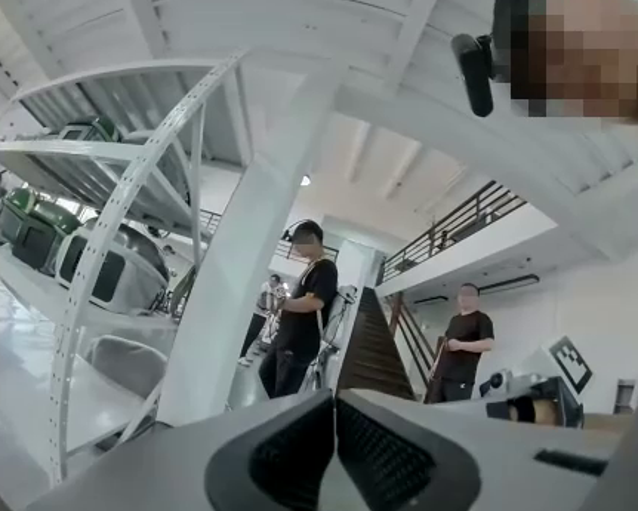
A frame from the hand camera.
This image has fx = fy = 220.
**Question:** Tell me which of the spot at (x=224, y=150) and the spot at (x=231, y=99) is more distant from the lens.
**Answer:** spot at (x=224, y=150)

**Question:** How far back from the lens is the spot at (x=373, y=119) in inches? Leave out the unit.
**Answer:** 57.2

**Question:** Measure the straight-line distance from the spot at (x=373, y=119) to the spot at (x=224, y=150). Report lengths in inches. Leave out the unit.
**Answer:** 40.6

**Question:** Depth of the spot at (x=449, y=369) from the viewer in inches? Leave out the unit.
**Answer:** 61.4

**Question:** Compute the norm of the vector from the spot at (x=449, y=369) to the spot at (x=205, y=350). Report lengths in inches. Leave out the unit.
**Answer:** 72.7

